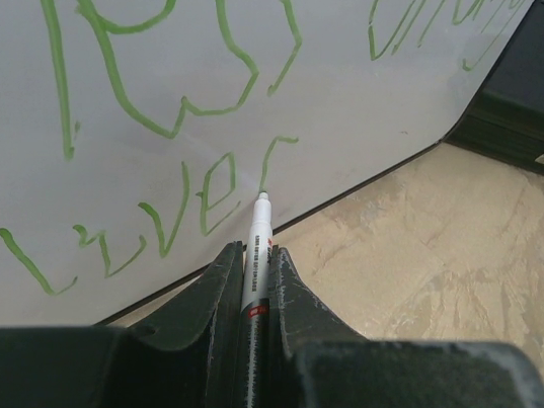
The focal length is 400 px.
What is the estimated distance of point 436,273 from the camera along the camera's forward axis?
283 mm

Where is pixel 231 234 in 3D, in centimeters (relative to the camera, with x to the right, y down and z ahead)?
(-2.1, 1.5, 20.4)

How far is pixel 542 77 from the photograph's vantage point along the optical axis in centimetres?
33.7

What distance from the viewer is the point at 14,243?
0.122 meters

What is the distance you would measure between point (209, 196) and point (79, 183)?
0.056 m

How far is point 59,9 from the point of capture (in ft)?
0.268

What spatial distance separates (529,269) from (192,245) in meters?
0.269

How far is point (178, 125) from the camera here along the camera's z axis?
4.93 inches

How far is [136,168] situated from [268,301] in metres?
0.067

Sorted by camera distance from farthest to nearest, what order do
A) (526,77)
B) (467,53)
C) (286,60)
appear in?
1. (526,77)
2. (467,53)
3. (286,60)

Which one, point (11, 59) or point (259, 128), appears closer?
point (11, 59)

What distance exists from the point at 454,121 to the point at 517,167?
0.447 feet

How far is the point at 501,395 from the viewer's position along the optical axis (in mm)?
33

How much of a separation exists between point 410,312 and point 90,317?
0.195 meters

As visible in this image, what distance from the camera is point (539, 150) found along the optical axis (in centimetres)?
33.6

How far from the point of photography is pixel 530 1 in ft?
0.666

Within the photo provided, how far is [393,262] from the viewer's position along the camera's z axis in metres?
0.279

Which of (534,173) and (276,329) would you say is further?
(534,173)

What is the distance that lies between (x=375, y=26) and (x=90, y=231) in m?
0.127

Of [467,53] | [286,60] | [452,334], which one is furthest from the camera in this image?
[452,334]

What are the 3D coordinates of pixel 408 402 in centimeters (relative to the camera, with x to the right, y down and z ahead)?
(1.1, 1.6, 3.2)

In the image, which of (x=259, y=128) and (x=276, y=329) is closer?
(x=276, y=329)

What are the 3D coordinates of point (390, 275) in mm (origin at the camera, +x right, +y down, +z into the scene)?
(82, 50, 274)
